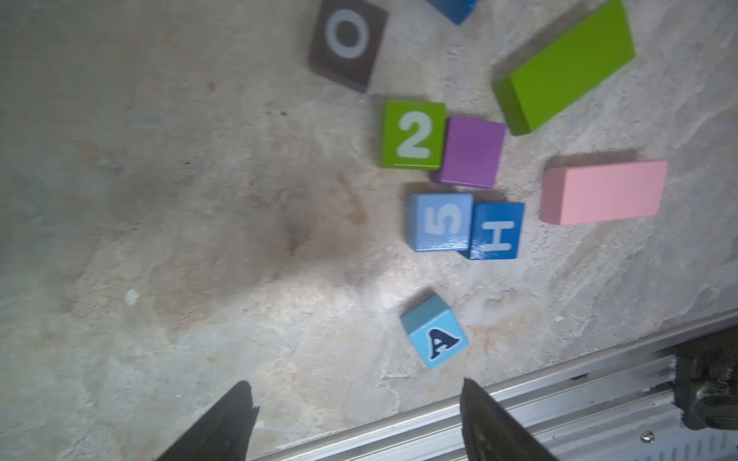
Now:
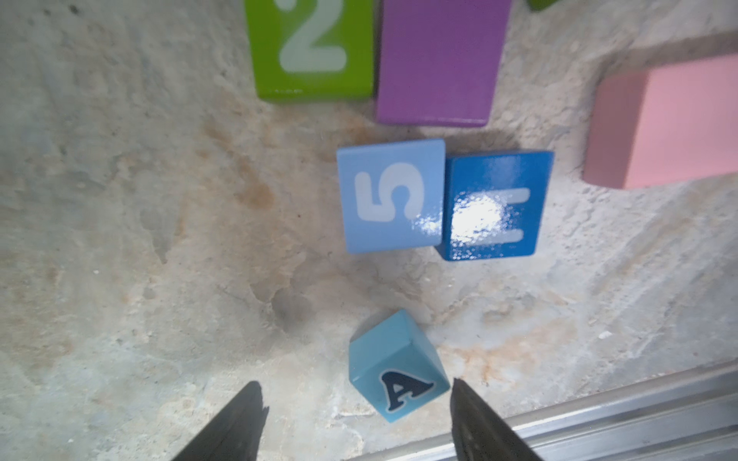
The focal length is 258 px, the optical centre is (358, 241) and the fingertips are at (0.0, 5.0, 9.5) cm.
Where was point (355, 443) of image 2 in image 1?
[393, 402]
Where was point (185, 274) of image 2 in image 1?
[303, 264]
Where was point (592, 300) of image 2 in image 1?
[550, 294]
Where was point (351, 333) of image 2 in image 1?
[402, 311]
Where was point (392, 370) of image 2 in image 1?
[435, 328]
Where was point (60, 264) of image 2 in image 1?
[223, 252]
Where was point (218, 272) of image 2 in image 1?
[325, 263]
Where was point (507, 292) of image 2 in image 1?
[500, 286]
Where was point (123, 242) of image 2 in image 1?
[270, 240]
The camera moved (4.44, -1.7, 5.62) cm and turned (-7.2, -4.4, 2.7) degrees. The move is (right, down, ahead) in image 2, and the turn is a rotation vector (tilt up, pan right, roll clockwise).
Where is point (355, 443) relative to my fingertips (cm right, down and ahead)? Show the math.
Same point in image 1: (393, 402)
Lens distortion: small
Without the rotation = (393, 402) rotated by (7.2, 4.4, -2.7) degrees = (417, 360)
Disparity in y = 360 − 443 = -83 px
Pixels from centre = 360 − 241 = 119 px
Depth = (focal length × move down − pixels from centre × move ahead) ÷ disparity = (258 × (-1.7) − 119 × 5.62) ÷ (-83) = (-438.6 − 668.78) ÷ (-83) = -1107.38 ÷ (-83) = 13.3 cm
Right of the camera ≈ -0.1 cm
Down from the camera ≈ 9.7 cm
Offset = (right, down, depth) − fingertips = (-0.1, 9.7, 13.3) − (0.0, 5.0, 9.5) = (-0.1, 4.7, 3.8) cm
Between the fingers? no
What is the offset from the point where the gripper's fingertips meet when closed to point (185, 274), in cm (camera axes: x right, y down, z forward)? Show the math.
Same point in image 1: (303, 264)
Lens distortion: small
Without the rotation = (303, 264) rotated by (7.2, 4.4, -2.7) degrees = (324, 233)
Disparity in x = 324 − 185 = 139 px
Pixels from centre = 324 − 358 = -34 px
Depth = (focal length × move right − pixels from centre × move ahead) ÷ disparity = (258 × 4.44 − (-34) × 5.62) ÷ 139 = (1145.52 − (-191.08)) ÷ 139 = 1336.6 ÷ 139 = 9.6 cm
Right of the camera = (x − centre x) × depth ÷ focal length = (185 − 358) × 9.6 ÷ 258 = -6.4 cm
Down from the camera = (y − centre y) × depth ÷ focal length = (274 − 241) × 9.6 ÷ 258 = 1.2 cm
Offset = (right, down, depth) − fingertips = (-6.4, 1.2, 9.6) − (0.0, 5.0, 9.5) = (-6.4, -3.8, 0.1) cm
Between the fingers? no
